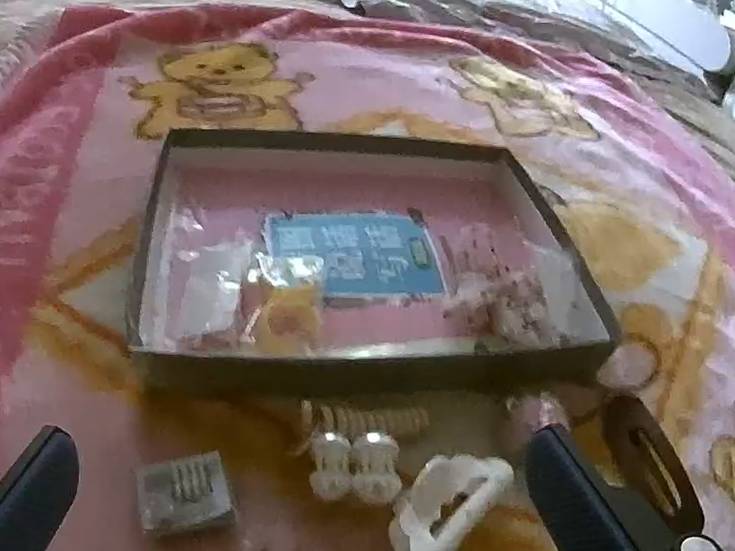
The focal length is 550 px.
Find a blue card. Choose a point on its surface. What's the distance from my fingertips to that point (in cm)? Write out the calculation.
Where the fingertips would meet: at (297, 427), depth ~ 13.1 cm
Blue card: at (376, 255), depth ~ 39.0 cm
Forward = object depth - fingertip depth = 39.0 - 13.1 = 25.9 cm
Right of the fingertips ~ 5.6 cm
Down from the fingertips ~ -5.4 cm
Straight-line distance = sqrt(forward**2 + right**2 + down**2) = sqrt(25.9**2 + 5.6**2 + (-5.4)**2) = 27.0 cm
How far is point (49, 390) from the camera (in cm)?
29.0
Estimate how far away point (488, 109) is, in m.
0.601
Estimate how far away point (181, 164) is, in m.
0.438
